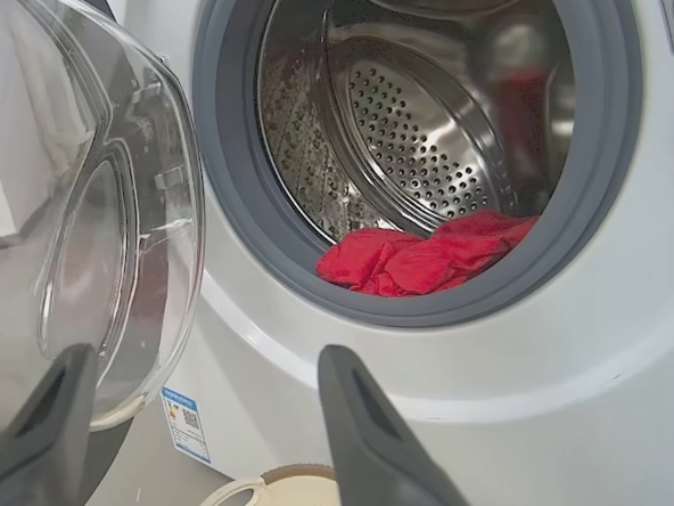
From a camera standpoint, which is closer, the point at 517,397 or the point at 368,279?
the point at 517,397

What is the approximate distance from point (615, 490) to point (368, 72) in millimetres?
607

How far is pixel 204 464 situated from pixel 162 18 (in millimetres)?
586

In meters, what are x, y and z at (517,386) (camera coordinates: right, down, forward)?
(0.133, 0.103, 0.461)

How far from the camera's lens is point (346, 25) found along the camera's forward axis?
829 mm

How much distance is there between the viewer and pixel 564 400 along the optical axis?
0.431 meters

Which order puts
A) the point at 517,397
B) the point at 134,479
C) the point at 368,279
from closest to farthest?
the point at 517,397 → the point at 368,279 → the point at 134,479

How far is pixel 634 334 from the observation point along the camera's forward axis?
1.320ft

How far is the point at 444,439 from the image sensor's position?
1.615 ft

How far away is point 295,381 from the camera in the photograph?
1.851 ft

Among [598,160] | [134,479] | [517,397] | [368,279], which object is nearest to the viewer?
[598,160]

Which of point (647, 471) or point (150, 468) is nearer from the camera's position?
point (647, 471)

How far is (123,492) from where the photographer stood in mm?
717

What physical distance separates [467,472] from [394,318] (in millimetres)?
143

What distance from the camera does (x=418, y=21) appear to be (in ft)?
2.561

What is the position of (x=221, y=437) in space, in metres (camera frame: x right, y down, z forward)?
(-0.142, 0.231, 0.675)

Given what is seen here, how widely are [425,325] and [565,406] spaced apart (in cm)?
11.3

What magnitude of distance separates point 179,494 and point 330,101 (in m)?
0.609

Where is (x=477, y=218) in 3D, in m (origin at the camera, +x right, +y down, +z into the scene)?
(0.128, -0.031, 0.590)

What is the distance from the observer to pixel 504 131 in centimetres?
77.4

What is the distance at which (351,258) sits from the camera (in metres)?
0.543

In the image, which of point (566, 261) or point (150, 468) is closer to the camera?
point (566, 261)

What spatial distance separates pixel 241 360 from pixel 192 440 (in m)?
0.206
